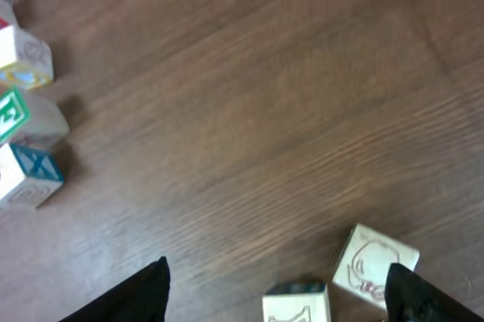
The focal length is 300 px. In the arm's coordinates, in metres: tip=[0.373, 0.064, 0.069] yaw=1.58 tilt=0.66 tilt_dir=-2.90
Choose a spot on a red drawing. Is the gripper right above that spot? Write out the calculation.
Red drawing: pixel (376, 254)
Going straight down, the gripper lands at: (302, 256)
Error right in the image ≈ 0.037 m
Error up in the image ≈ 0.004 m
Image right, in the arm's axes = (cos(yaw), sin(yaw)) = (cos(1.58), sin(1.58)) = (-0.009, 1.000)
Image up, in the arm's axes = (-sin(yaw), cos(yaw)) = (-1.000, -0.009)
Move = error right · image right + error up · image up = 0.037 · (-0.009, 1.000) + 0.004 · (-1.000, -0.009) = (-0.004, 0.037) m
Target = tip + move = (0.373, 0.064) + (-0.004, 0.037) = (0.369, 0.101) m
Length of the move = √((-0.004)² + 0.037²) = 0.037 m
Lined up (within 0.02 m)? 0.037 ≥ 0.02, so no
